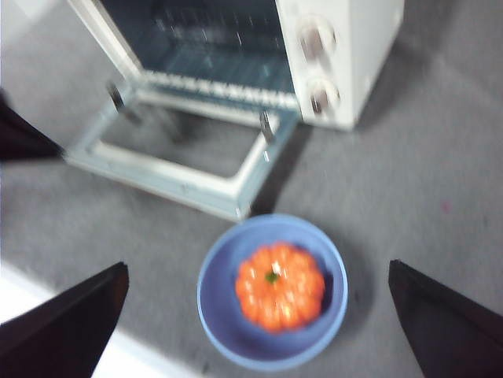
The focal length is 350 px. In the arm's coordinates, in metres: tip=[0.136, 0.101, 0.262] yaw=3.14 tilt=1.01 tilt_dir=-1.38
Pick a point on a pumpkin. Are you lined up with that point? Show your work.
Pumpkin: at (278, 286)
Where the gripper would land if it went straight down: (339, 374)
Offset right in the picture: about -0.037 m
Offset up in the picture: about 0.062 m
Picture right, in the arm's axes = (cos(yaw), sin(yaw)) = (cos(3.14), sin(3.14)) = (-1.000, 0.002)
Picture up, in the arm's axes = (-sin(yaw), cos(yaw)) = (-0.002, -1.000)
Move = offset right * picture right + offset up * picture up = -0.037 * (-1.000, 0.002) + 0.062 * (-0.002, -1.000) = (0.037, -0.062) m
Goal = tip + move = (0.136, 0.101) + (0.037, -0.062) = (0.173, 0.039) m
Distance to move = sqrt(0.037^2 + (-0.062)^2) = 0.072 m
Lined up (within 0.02 m)? 0.072 >= 0.02, so no
